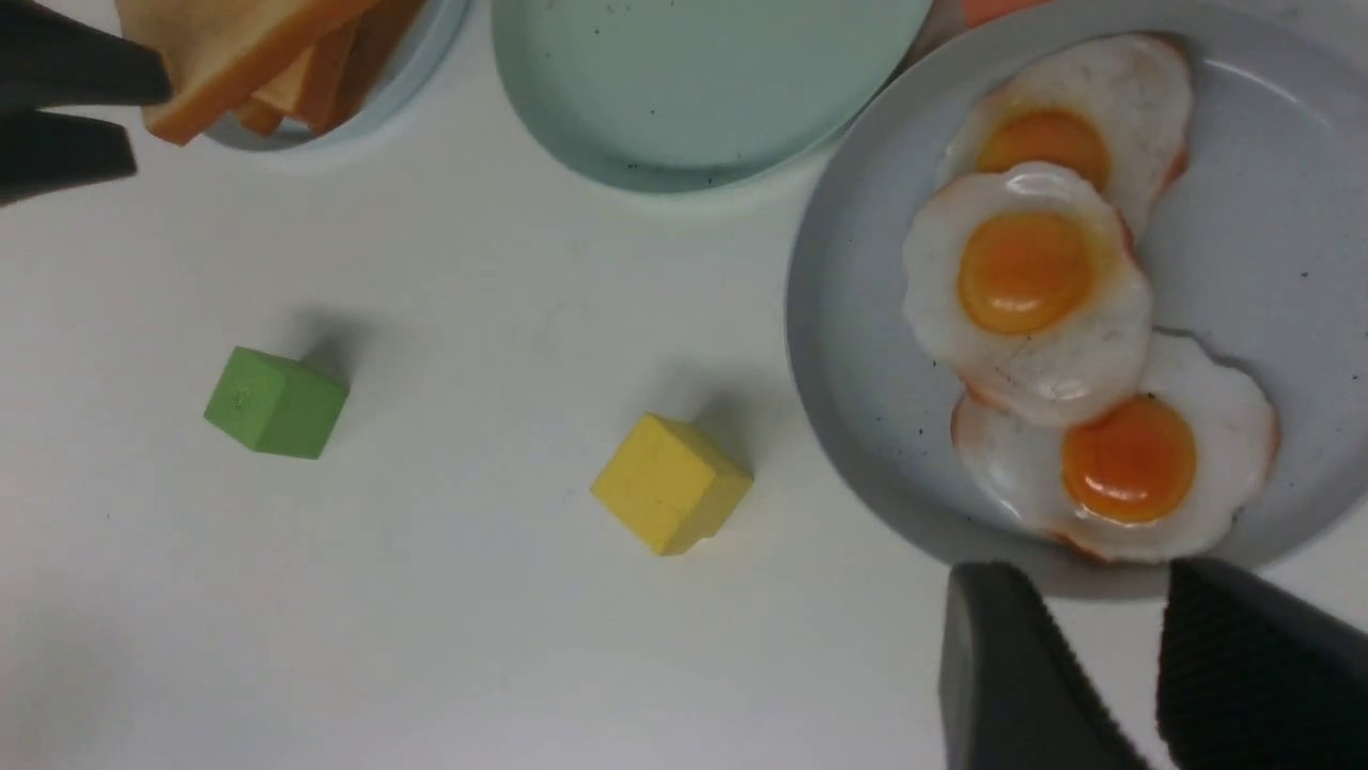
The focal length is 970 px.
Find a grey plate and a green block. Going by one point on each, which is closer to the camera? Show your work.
Grey plate: at (1256, 242), depth ≈ 29.5 cm
Green block: at (278, 402), depth ≈ 39.4 cm
Depths: 29.5 < 39.4
Closer to the camera: grey plate
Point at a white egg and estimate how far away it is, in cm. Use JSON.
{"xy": [1114, 461], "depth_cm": 29.1}
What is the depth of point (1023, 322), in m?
0.300
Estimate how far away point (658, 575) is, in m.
0.357
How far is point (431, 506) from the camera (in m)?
0.402
